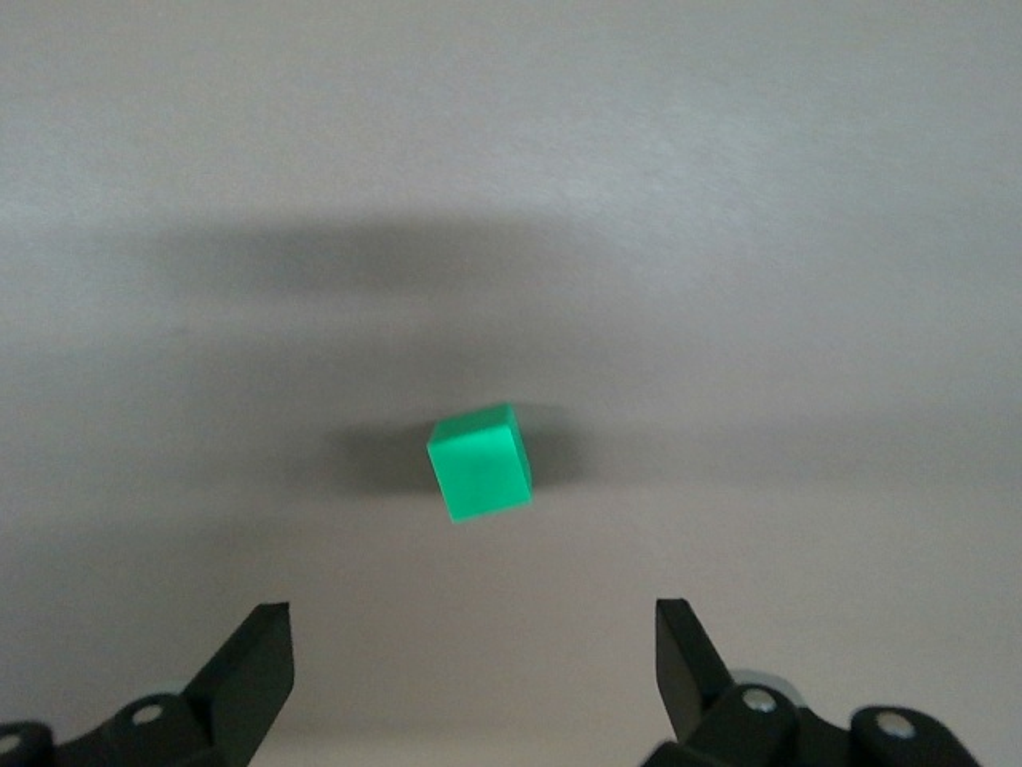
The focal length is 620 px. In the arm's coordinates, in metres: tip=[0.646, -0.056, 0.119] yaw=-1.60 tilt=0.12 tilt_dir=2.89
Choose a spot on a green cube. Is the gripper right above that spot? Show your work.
Green cube: at (479, 462)
Going straight down, the gripper lands at: (492, 479)
Offset right in the image ≈ -0.004 m
Offset up in the image ≈ 0.008 m
Image right, in the arm's axes = (cos(yaw), sin(yaw)) = (cos(-1.60), sin(-1.60)) = (-0.029, -1.000)
Image up, in the arm's axes = (-sin(yaw), cos(yaw)) = (1.000, -0.029)
Move = offset right × image right + offset up × image up = -0.004 × (-0.029, -1.000) + 0.008 × (1.000, -0.029) = (0.008, 0.004) m
New position = tip + move = (0.646, -0.056) + (0.008, 0.004) = (0.654, -0.052) m
Distance to move = √(0.008² + 0.004²) = 0.009 m
Lined up (within 0.02 m)? 0.009 < 0.02, so yes
